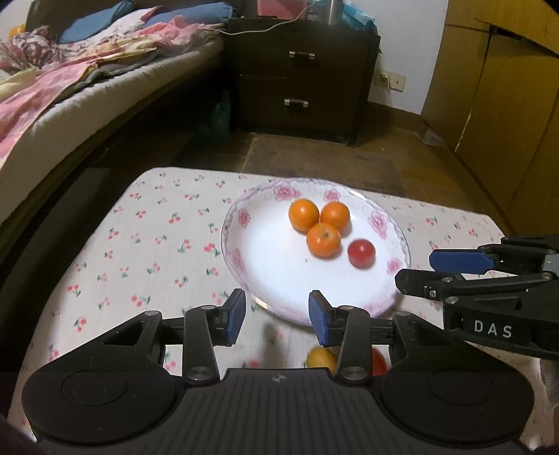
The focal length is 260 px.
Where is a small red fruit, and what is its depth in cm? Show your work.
Location: (362, 252)
Endpoints: (360, 269), (362, 238)
Size in pixels = √((362 - 360)² + (269 - 238)²) = 31 px
Physical size ≈ 3.0 cm
Depth = focal length · physical size / size in pixels = 260 · 3.0 / 31 = 25.2 cm
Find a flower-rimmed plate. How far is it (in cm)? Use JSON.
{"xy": [241, 217], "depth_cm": 26.2}
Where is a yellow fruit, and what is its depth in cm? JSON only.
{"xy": [320, 357], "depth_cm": 17.4}
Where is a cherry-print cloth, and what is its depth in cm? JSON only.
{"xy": [140, 228], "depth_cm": 27.0}
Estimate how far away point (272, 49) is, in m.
0.766
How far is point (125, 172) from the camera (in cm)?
36.1
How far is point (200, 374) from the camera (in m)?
0.061
